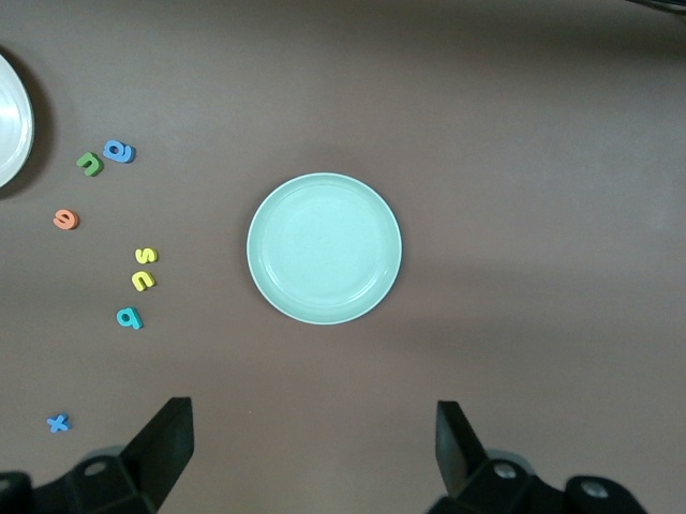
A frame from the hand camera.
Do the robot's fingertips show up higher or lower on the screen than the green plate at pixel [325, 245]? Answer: lower
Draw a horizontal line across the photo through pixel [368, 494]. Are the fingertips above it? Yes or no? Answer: yes
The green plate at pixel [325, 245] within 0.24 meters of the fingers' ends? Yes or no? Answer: no
